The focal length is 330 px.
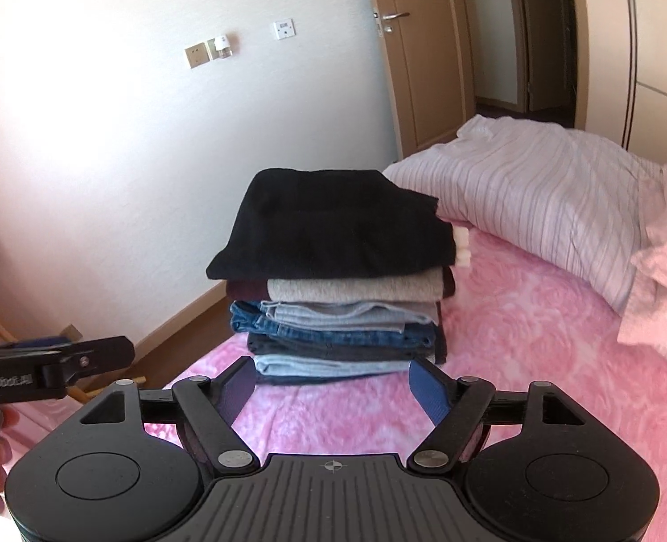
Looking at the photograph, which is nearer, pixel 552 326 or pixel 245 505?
pixel 245 505

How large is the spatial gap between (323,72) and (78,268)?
1.311 m

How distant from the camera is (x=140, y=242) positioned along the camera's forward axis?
45.98 inches

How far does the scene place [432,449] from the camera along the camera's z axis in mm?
59

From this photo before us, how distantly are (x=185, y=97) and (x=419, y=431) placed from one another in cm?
125.0

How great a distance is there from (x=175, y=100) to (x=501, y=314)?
1.217 m

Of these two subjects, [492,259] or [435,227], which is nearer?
[435,227]

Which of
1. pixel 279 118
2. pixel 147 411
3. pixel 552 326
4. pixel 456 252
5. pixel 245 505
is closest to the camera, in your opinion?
pixel 245 505

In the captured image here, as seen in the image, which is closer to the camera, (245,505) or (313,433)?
(245,505)

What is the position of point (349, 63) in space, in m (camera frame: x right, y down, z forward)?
(0.077, -0.968, 1.331)

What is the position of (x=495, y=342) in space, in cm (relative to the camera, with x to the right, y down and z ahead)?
(28.8, 12.3, 53.1)

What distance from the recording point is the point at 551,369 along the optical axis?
0.460 m

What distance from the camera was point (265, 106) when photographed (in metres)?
1.226

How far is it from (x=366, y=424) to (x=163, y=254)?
1137mm

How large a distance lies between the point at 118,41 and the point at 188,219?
0.790 meters

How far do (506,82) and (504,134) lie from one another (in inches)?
93.50

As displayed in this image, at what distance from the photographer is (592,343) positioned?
1.530 ft

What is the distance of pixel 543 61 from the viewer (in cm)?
222.7

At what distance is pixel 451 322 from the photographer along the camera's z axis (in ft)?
1.899

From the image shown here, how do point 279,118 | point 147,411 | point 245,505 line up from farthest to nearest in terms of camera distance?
point 279,118 > point 147,411 > point 245,505

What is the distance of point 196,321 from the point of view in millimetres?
1435

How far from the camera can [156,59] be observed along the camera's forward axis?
2.868 feet

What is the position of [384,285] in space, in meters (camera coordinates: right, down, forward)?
(0.060, 0.016, 0.392)
